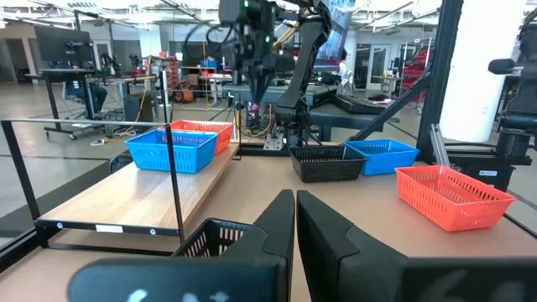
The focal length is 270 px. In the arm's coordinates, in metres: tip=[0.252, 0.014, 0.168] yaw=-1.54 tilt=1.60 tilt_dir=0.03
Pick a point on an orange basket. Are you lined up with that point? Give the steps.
Orange basket: pixel (463, 205)
Where the gripper would land if lowered vertically: below the image
Offset right in the image ~ 0.300 m
Offset up in the image ~ 0.285 m
Image right, in the arm's axes = (cos(yaw), sin(yaw)) = (cos(-1.54), sin(-1.54)) = (0.031, -1.000)
Image up, in the arm's axes = (-sin(yaw), cos(yaw)) = (1.000, 0.031)
Move = offset right * image right + offset up * image up = 0.300 * (0.031, -1.000) + 0.285 * (1.000, 0.031) = (0.294, -0.291) m
Target = tip + move = (0.252, 0.014) + (0.294, -0.291) = (0.546, -0.277) m
Distance to move = sqrt(0.294**2 + (-0.291)**2) = 0.414 m
Lined up (within 0.02 m)? 0.414 >= 0.02, so no
